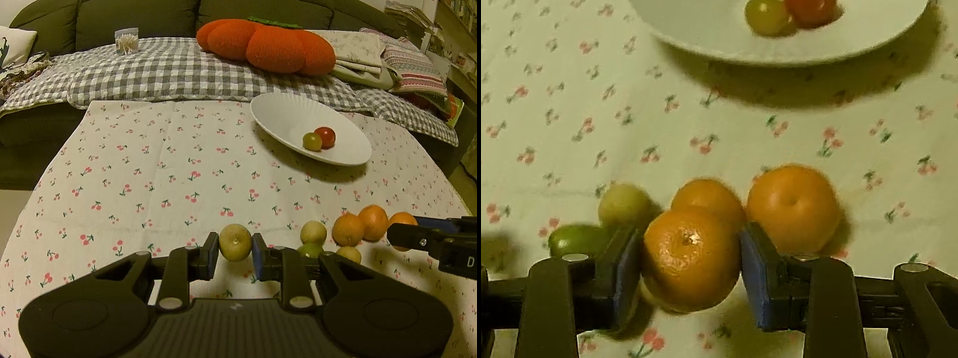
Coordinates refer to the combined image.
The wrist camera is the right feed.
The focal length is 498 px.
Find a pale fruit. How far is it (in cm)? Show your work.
Pixel: (626, 206)
Endpoints: (598, 206), (652, 202)
Apparent size = √((652 - 598)² + (206 - 202)²) = 54 px
Physical size ≈ 2.7 cm
Depth = focal length · physical size / apparent size = 498 · 2.7 / 54 = 24.9 cm
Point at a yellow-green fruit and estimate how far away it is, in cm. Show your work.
Pixel: (767, 14)
Endpoints: (748, 24), (785, 7)
Apparent size = √((785 - 748)² + (24 - 7)²) = 41 px
Physical size ≈ 2.7 cm
Depth = focal length · physical size / apparent size = 498 · 2.7 / 41 = 32.8 cm
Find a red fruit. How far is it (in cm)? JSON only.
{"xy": [812, 0], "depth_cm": 31.9}
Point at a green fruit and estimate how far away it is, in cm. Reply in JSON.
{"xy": [579, 239], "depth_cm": 21.7}
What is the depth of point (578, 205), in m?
0.265
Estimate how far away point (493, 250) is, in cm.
25.3
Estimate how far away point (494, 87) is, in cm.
36.2
